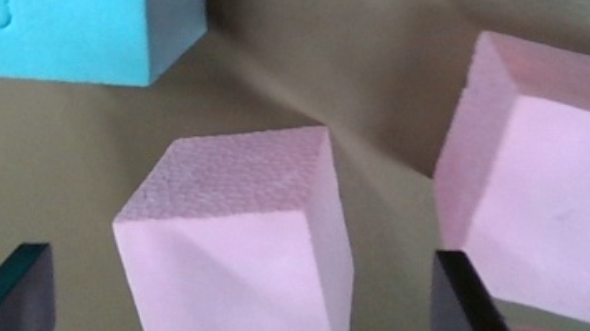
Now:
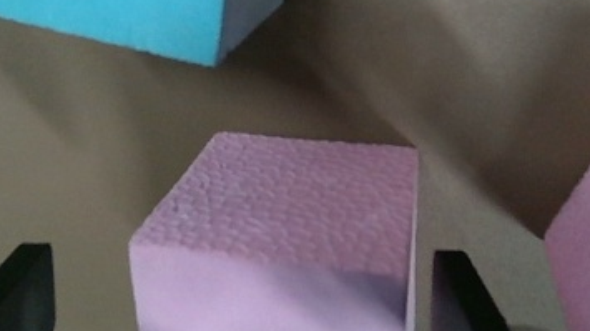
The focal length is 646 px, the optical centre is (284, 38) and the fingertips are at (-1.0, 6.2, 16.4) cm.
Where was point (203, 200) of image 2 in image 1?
[165, 187]
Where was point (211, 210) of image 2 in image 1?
[171, 192]
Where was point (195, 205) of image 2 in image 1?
[159, 191]
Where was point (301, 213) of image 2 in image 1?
[235, 183]
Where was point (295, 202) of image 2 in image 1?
[231, 177]
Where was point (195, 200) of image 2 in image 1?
[159, 188]
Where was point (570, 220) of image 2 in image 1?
[444, 159]
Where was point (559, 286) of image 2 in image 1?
[440, 207]
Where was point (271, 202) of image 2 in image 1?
[214, 180]
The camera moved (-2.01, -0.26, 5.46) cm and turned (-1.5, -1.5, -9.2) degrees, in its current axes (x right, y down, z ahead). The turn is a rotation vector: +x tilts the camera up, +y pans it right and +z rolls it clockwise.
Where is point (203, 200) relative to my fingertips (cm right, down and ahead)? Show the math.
Match in image 1: (165, 187)
Lens distortion: small
Corrected for the turn = (165, 187) rotated by (1.5, 1.5, 9.2) degrees = (162, 149)
Parallax in y = 149 - 200 = -51 px
Pixels from centre = 149 - 38 = 111 px
Depth = (focal length × move down - pixels from centre × move ahead) / parallax = (646 × (-0.26) - 111 × 5.46) / (-51) = (-167.96 - 606.06) / (-51) = -774.02 / (-51) = 15.2 cm
Right of the camera = (x - centre x) × depth / focal length = (203 - 284) × 15.2 / 646 = -1.9 cm
Down from the camera = (y - centre y) × depth / focal length = (200 - 38) × 15.2 / 646 = 3.8 cm
From the fingertips = (right, down, depth) - fingertips = (-1.9, 3.8, 15.2) - (-1.0, 6.2, 16.4) = (-0.9, -2.4, -1.2) cm
Would closing now pinch that exact spot? no
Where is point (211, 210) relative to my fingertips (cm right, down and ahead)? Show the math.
Match in image 1: (171, 192)
Lens distortion: small
Corrected for the turn = (171, 192) rotated by (1.5, 1.5, 9.2) degrees = (167, 155)
Parallax in y = 155 - 210 = -55 px
Pixels from centre = 155 - 38 = 117 px
Depth = (focal length × move down - pixels from centre × move ahead) / parallax = (646 × (-0.26) - 117 × 5.46) / (-55) = (-167.96 - 638.82) / (-55) = -806.78 / (-55) = 14.7 cm
Right of the camera = (x - centre x) × depth / focal length = (211 - 284) × 14.7 / 646 = -1.7 cm
Down from the camera = (y - centre y) × depth / focal length = (210 - 38) × 14.7 / 646 = 3.9 cm
From the fingertips = (right, down, depth) - fingertips = (-1.7, 3.9, 14.7) - (-1.0, 6.2, 16.4) = (-0.7, -2.3, -1.7) cm
Would closing now pinch that exact spot? no
